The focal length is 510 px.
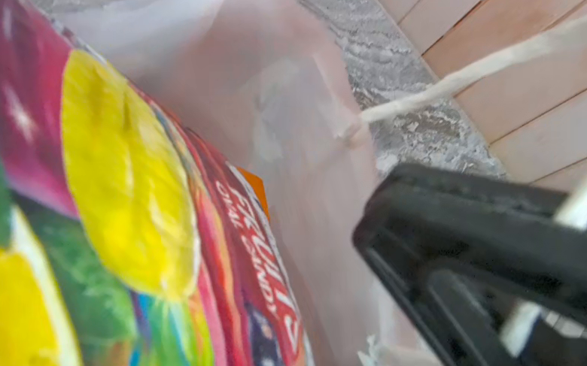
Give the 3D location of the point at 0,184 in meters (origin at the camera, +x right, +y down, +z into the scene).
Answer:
(-0.034, 0.000, 0.056)

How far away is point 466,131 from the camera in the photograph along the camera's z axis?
0.598 m

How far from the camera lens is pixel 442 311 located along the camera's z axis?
0.097 meters

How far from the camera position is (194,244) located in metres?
0.081

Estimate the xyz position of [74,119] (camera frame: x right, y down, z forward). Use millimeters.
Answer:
(-32, -8, 70)

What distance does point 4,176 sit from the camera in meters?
0.057

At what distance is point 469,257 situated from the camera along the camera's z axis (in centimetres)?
9.0

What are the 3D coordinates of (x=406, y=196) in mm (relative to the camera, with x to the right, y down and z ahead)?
(19, 2, 91)

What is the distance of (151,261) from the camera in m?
0.070

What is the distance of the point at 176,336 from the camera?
70 mm

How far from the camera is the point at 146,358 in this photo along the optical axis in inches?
2.50

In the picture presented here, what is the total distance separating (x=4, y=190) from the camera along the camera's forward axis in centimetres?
5.6
